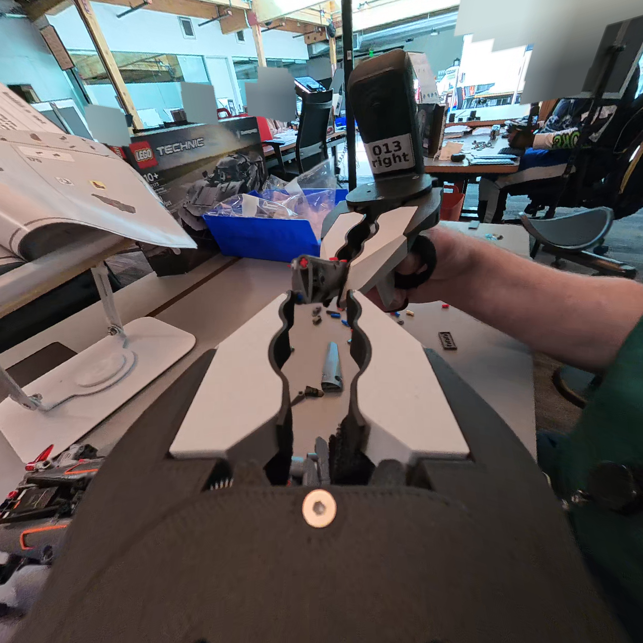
<question>Tell me which of the spot at pixel (439, 123) and the spot at pixel (181, 220) is more distant from the lens.</question>
<answer>the spot at pixel (439, 123)</answer>
<question>From where this photo was taken, how far away is the spot at pixel (552, 131)?</question>
<answer>roughly 1535 mm</answer>
<question>Give me the range from the camera to the spot at pixel (212, 384).</question>
<answer>roughly 80 mm</answer>
<question>What's the camera's distance to the spot at pixel (363, 219)?</question>
<answer>roughly 205 mm</answer>
<question>nearer the camera? the spot at pixel (70, 51) or the spot at pixel (621, 574)</question>
<answer>the spot at pixel (621, 574)</answer>
<question>Calculate the distance from the spot at pixel (212, 384) to the spot at pixel (439, 123).</question>
<answer>roughly 1977 mm</answer>
